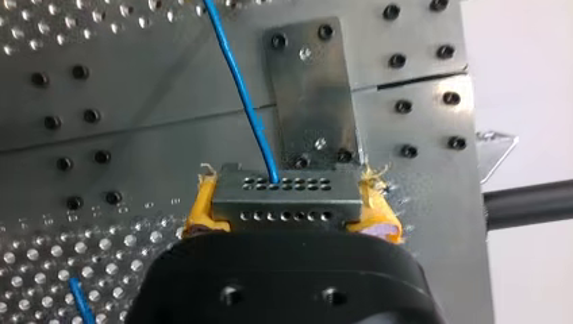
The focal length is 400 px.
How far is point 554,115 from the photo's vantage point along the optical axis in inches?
11.71

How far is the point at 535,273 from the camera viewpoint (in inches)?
12.43

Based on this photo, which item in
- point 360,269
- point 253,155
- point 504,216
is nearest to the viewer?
point 360,269

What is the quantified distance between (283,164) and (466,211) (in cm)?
13.0

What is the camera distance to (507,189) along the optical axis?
30.9 cm

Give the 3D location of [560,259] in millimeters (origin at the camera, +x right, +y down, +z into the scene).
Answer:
(212, 72, 312)

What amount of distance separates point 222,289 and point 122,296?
27.5cm

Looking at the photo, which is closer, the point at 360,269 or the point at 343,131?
the point at 360,269

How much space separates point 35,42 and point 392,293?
0.997ft

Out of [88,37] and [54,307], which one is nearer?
[88,37]

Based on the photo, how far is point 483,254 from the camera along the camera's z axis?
282 mm

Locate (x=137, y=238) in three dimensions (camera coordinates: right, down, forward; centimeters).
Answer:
(-11.0, 5.3, 30.2)

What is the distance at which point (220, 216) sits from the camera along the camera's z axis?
0.114m

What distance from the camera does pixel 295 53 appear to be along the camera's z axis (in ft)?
0.864

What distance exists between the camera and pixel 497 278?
12.55 inches

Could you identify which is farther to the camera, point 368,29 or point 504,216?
point 504,216

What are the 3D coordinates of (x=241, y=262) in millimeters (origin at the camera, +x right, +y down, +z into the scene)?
(-9, 19, 80)

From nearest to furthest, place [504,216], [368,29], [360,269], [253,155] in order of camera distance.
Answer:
[360,269]
[368,29]
[253,155]
[504,216]

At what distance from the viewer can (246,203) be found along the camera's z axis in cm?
11.2

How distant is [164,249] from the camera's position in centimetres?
30.3

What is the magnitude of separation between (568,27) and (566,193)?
0.118 m

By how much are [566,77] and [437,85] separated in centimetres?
10.4

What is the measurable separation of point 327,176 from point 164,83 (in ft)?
0.635
